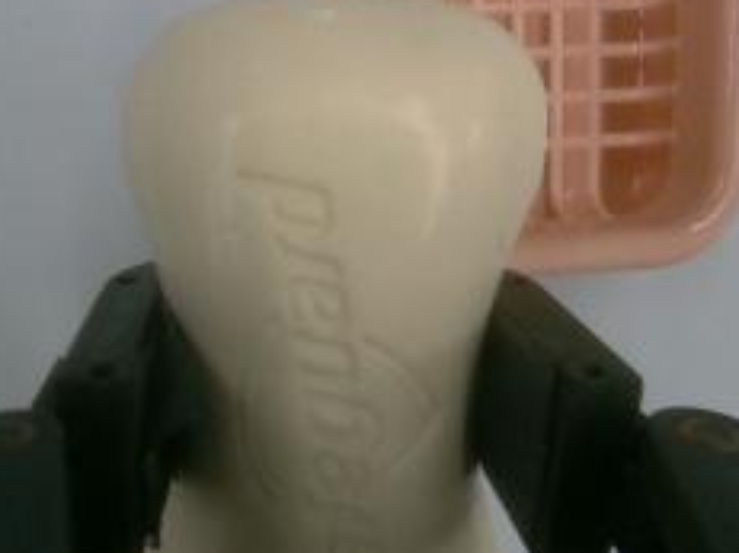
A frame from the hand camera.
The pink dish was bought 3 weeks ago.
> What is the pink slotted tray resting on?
a pale grey surface
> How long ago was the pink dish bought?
3 weeks ago
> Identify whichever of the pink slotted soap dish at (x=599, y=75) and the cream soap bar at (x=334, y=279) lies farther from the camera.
The pink slotted soap dish.
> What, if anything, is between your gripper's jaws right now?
A smooth cream-coloured object with raised or embossed lettering, like a bar of soap, is between the jaws.
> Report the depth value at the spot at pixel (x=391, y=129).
~2.9 inches.
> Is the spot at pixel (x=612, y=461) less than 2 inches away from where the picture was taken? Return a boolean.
False
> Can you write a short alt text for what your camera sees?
Dark gripper jaws on either side of a cream bar with embossed lettering, with a pink slotted dish behind it.
